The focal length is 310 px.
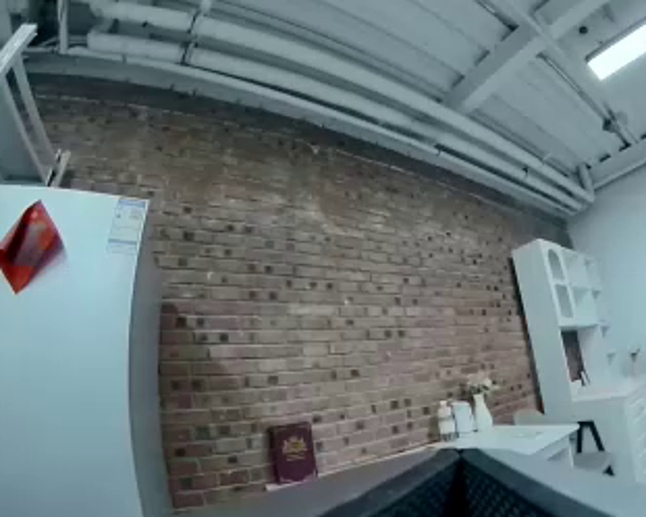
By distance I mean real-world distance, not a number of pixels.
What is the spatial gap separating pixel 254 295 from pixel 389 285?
0.67m

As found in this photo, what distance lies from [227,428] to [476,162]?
7.151 feet

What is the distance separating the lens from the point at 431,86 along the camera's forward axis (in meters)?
1.92

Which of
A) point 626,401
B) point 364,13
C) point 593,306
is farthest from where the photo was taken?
point 593,306

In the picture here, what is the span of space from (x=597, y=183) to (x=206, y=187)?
127.33 inches

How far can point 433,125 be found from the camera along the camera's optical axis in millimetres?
1817

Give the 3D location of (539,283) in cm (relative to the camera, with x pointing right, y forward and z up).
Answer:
(140.3, 173.1, -14.9)

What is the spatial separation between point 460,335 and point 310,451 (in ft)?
3.38

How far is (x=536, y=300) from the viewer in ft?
5.65

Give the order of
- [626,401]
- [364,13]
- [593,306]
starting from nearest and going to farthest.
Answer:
[626,401] < [364,13] < [593,306]

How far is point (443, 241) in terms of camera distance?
187.1cm

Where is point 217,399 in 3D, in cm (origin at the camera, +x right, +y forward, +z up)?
(-43.0, 119.9, -52.0)

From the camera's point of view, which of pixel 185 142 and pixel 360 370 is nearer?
pixel 360 370

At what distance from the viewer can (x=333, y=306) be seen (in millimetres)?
1495

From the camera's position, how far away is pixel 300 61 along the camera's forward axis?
145.8 centimetres

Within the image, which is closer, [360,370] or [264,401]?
[264,401]

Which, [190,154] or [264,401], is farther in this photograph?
[190,154]

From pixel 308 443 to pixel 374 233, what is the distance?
3.572 ft

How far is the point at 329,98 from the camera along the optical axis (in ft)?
5.38

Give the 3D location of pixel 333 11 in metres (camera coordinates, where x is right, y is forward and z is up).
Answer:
(-0.046, 1.567, 1.343)

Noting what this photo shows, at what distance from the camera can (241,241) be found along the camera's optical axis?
58.35 inches

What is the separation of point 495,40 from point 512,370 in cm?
211.2

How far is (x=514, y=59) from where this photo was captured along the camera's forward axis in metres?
1.42
